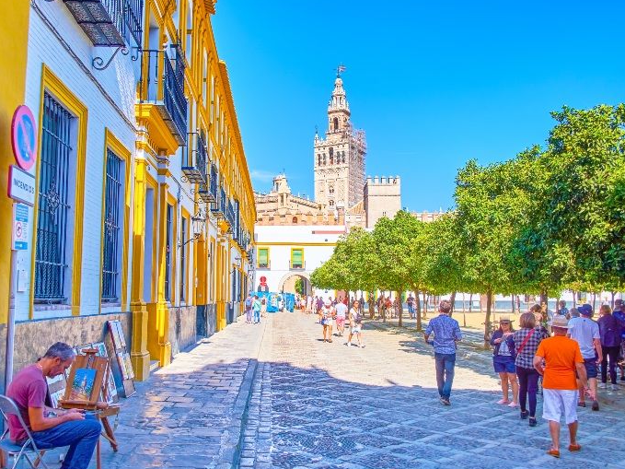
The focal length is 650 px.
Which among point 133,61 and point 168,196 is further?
point 168,196

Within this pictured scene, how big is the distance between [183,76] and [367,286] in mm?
26688

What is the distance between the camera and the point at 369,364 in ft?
53.0

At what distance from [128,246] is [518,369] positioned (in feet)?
21.2

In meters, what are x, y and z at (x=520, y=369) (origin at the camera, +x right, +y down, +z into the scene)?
(2.91, 1.88, 9.09)

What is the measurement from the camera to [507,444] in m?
7.50

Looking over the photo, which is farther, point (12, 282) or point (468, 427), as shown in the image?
point (468, 427)

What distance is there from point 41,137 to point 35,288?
5.34 ft

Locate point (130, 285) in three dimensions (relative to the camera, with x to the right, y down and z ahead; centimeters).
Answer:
(-312, 87, 1107)

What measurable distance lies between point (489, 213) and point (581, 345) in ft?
26.9

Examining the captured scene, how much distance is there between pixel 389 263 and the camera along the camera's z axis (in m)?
32.1

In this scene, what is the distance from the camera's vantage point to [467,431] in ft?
26.9

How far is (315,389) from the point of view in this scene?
463 inches

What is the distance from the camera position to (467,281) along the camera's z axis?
20.7 meters

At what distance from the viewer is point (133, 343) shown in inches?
429

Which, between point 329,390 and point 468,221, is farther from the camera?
point 468,221

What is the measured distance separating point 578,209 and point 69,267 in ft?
29.4

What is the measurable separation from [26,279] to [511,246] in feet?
38.6

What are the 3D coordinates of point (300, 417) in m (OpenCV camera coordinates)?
(-0.17, 2.54, 8.98)

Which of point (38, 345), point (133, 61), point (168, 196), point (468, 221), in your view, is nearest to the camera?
point (38, 345)

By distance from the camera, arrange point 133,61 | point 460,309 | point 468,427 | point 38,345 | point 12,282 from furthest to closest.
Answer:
1. point 460,309
2. point 133,61
3. point 468,427
4. point 38,345
5. point 12,282

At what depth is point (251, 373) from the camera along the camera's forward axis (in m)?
13.0

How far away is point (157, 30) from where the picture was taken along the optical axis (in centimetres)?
1301
